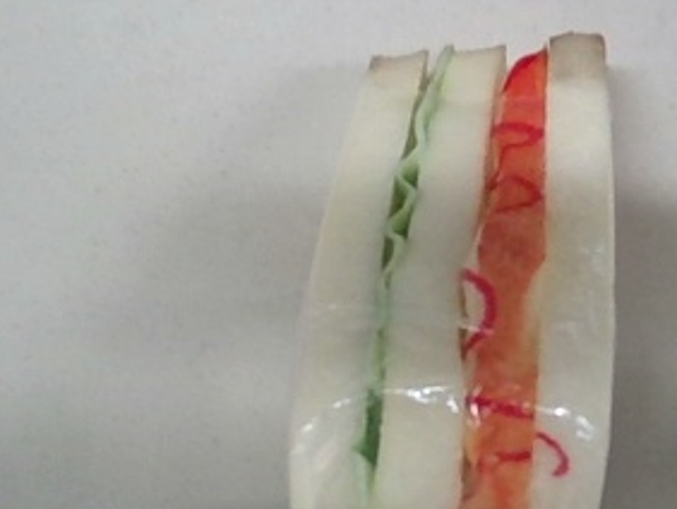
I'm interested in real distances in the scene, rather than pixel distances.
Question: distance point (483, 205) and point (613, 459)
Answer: 10.7 cm

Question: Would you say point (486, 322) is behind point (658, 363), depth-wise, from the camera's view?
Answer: no

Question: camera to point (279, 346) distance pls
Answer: 22.9 cm

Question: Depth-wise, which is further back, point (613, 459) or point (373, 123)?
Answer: point (613, 459)

